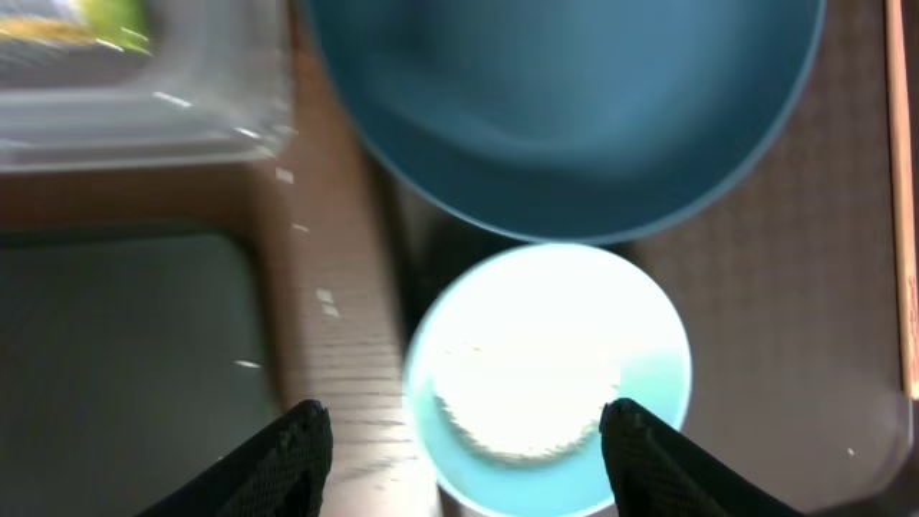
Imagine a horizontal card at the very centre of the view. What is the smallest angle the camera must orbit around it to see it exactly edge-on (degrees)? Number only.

79

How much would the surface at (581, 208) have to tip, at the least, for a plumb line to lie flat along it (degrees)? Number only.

25

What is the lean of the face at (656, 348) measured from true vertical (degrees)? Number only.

15

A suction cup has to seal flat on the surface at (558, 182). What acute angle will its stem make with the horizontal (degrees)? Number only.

46

